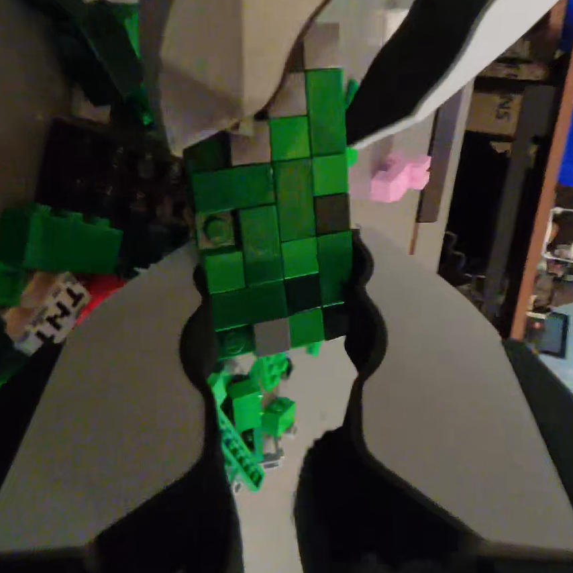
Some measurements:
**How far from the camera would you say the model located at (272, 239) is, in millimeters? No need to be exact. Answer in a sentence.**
It's 110 mm away.

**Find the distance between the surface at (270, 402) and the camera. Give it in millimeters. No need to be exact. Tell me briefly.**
235 mm.

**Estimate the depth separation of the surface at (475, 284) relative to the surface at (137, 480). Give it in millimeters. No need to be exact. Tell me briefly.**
Close to 1602 mm.

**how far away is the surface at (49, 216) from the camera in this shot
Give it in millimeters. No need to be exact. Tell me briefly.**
About 100 mm from the camera.

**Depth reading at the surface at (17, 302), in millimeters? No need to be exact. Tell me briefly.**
Around 100 mm.

